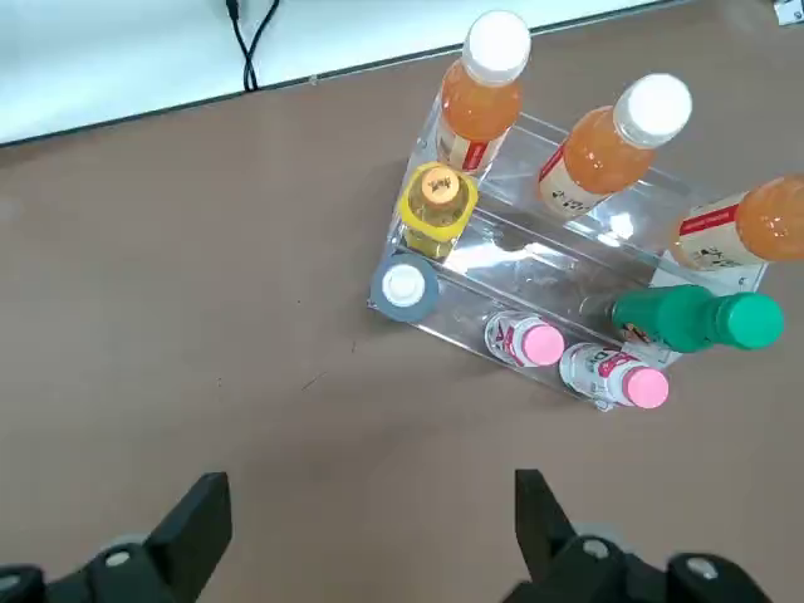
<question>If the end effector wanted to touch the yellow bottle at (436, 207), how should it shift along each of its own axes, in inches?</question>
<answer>Move 1.3in right, 4.0in up and 9.3in forward.</answer>
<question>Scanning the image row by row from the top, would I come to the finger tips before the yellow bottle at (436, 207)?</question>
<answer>No.</answer>
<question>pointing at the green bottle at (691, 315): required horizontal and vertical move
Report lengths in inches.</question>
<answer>Approximately 10.3in right and 0.5in up.</answer>
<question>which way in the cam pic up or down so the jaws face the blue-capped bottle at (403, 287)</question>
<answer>Up, in its own frame.</answer>
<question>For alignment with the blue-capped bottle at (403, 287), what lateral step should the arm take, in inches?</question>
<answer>Probably 0.3in right.</answer>
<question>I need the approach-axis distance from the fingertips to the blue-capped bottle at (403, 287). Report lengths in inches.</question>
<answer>Close to 12.0in.</answer>
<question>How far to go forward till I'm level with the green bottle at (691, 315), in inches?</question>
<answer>Around 10.9in forward.</answer>
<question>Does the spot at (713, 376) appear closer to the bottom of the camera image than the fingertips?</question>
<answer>No.</answer>
